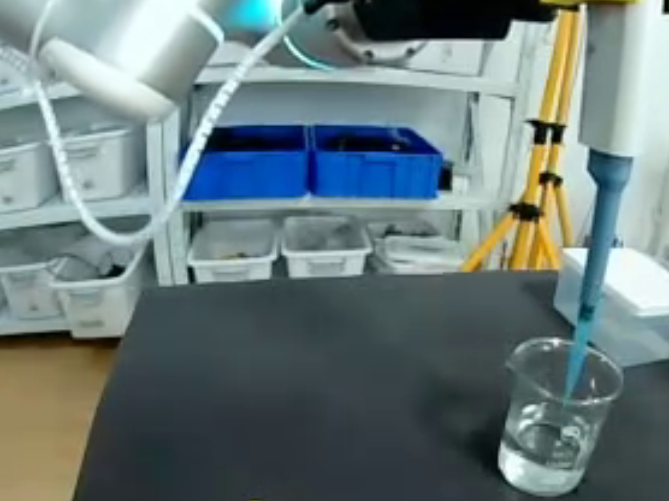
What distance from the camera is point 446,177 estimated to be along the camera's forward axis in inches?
69.86

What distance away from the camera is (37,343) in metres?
1.794

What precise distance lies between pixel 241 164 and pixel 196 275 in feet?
1.356

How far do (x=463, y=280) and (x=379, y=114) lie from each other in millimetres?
1699

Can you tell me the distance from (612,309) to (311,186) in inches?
52.73

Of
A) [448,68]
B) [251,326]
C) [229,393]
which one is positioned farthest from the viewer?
[448,68]

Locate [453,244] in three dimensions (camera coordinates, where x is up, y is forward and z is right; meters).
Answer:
(0.027, 1.949, 0.462)

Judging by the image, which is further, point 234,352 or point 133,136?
point 133,136

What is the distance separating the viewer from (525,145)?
185.0 cm

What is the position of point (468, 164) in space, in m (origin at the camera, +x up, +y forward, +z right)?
(0.382, 2.145, 0.566)

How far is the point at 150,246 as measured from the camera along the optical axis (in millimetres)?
1827

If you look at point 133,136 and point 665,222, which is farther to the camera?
point 665,222

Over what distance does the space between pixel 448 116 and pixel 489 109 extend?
18.1cm

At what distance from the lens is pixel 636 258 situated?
1.544 ft

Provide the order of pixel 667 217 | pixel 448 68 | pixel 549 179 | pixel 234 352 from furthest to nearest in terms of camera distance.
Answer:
pixel 667 217 → pixel 549 179 → pixel 448 68 → pixel 234 352

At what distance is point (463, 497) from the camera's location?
271mm

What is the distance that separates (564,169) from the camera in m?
2.300

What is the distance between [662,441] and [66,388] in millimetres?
1741

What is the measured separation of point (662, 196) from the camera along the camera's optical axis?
235.1cm

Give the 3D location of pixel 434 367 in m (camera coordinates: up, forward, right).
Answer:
(-0.094, 0.398, 0.080)

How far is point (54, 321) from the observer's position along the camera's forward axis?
5.665 feet

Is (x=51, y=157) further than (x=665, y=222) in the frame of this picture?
No

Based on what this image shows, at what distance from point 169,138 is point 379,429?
145.2 cm
